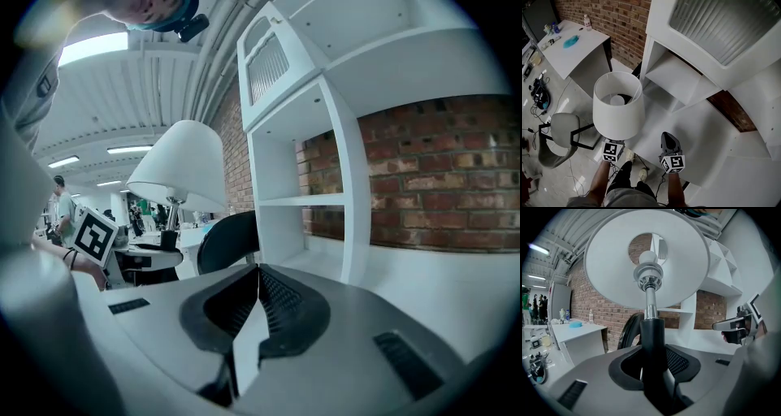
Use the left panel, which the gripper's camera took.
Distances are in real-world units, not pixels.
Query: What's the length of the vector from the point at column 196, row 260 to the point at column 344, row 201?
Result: About 97.4 cm.
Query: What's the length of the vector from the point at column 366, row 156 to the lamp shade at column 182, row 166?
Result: About 53.0 cm.
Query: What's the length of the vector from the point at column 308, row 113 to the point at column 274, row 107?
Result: About 9.0 cm.
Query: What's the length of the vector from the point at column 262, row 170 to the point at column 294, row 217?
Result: About 22.5 cm.
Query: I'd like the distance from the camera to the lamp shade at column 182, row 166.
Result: About 18.4 cm.
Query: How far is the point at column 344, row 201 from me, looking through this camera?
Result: About 17.9 cm.
